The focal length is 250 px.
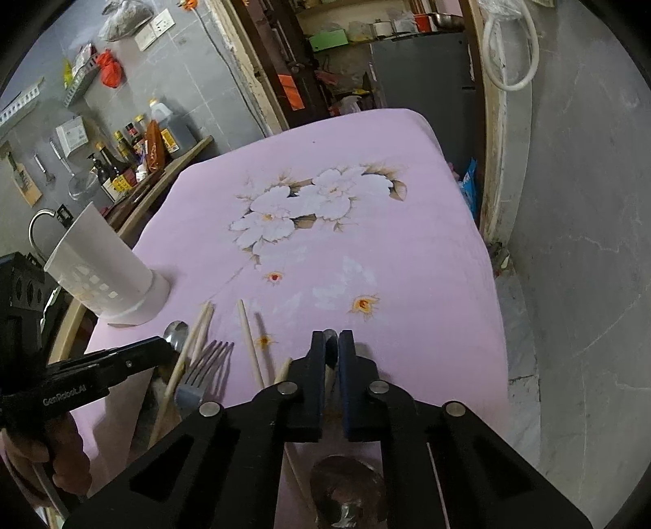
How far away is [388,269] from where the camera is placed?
0.516 ft

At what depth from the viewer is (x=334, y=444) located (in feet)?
0.334

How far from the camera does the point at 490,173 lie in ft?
2.344

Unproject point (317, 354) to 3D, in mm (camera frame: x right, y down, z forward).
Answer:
(-4, 33, 101)

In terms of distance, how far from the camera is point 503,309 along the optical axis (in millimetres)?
771

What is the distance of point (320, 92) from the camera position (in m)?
1.260

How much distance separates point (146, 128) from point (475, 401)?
1133 mm

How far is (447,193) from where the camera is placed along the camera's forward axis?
0.618 ft

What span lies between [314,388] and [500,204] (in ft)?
3.274

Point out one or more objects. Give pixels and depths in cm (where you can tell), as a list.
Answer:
- grey tiled wall (569, 243)
- dark cabinet (422, 73): 71.9 cm
- round spoon (345, 488): 7.2 cm

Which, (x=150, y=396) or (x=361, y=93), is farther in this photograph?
(x=361, y=93)

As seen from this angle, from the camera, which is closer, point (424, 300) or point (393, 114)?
point (424, 300)

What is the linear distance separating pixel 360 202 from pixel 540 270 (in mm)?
803

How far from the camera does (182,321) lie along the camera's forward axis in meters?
0.192

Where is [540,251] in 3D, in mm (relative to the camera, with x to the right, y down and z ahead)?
(715, -76, 611)

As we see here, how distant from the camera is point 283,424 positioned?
6.6 cm

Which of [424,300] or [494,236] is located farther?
[494,236]

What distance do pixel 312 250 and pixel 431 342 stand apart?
0.111m
